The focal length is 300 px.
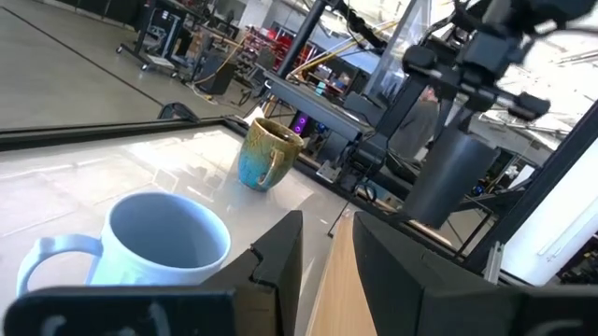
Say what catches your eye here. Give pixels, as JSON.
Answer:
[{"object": "light blue mug", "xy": [160, 244]}]

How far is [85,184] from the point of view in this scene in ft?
0.981

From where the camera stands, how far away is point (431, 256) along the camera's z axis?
71 millimetres

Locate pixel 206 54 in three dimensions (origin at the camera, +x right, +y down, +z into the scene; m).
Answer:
(-1.082, -1.332, 3.443)

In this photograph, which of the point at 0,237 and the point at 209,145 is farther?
the point at 209,145

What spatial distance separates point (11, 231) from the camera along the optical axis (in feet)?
0.740

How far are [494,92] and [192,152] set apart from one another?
419 millimetres

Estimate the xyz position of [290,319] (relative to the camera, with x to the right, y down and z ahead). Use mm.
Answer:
(-3, 38, 76)

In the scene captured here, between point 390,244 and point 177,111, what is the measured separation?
546 millimetres

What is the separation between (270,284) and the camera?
5.8 cm

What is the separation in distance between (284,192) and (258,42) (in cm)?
346.9

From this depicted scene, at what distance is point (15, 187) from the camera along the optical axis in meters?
0.259

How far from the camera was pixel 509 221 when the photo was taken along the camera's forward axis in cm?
55.5

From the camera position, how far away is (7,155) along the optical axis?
11.21 inches

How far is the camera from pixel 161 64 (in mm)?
3316

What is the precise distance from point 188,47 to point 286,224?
401.2 cm

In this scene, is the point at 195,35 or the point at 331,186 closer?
the point at 331,186

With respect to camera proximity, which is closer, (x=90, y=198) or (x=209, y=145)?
(x=90, y=198)
